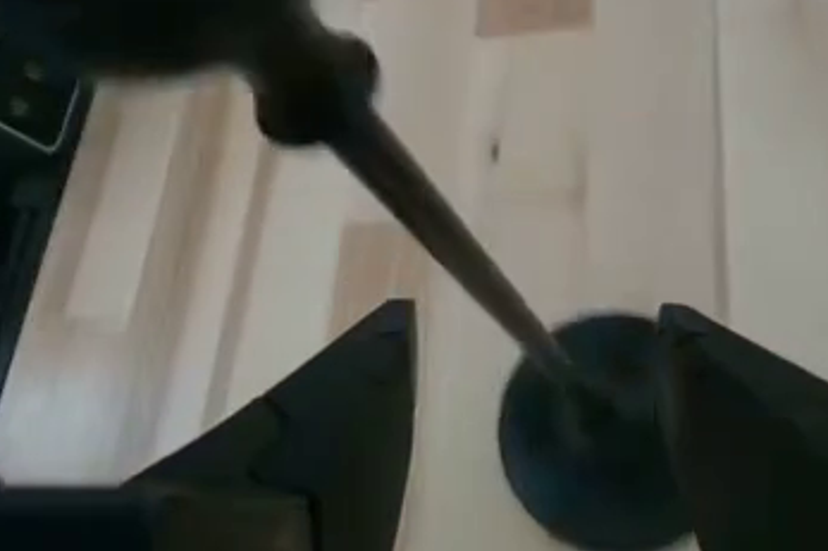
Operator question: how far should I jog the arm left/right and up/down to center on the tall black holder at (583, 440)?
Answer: 2.3 centimeters right and 8.3 centimeters down
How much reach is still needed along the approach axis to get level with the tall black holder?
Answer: 8.5 centimeters
